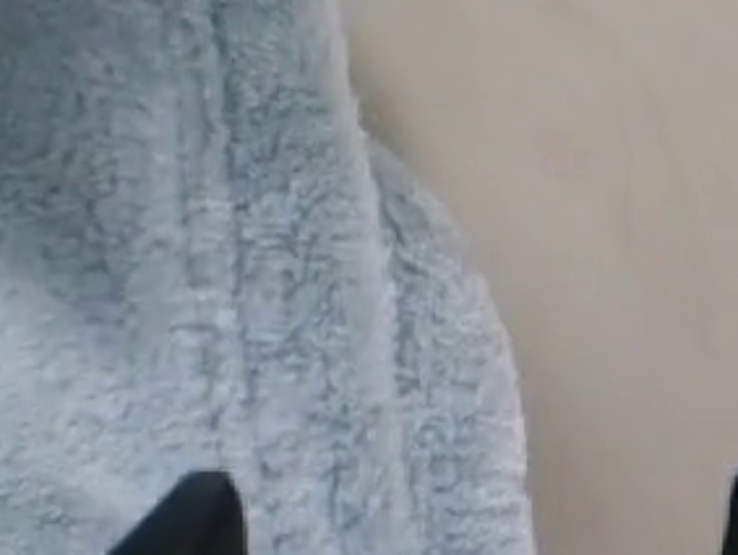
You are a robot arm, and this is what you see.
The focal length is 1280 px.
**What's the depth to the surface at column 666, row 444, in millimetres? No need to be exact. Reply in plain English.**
I'd say 173 millimeters.

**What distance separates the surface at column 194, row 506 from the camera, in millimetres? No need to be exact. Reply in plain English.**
Approximately 108 millimeters.

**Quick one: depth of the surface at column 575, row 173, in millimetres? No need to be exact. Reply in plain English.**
Looks like 181 millimeters.

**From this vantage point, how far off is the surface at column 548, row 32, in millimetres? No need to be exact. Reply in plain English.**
The surface at column 548, row 32 sits about 184 millimeters away.

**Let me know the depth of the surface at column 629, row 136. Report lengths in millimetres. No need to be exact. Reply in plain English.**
178 millimeters.

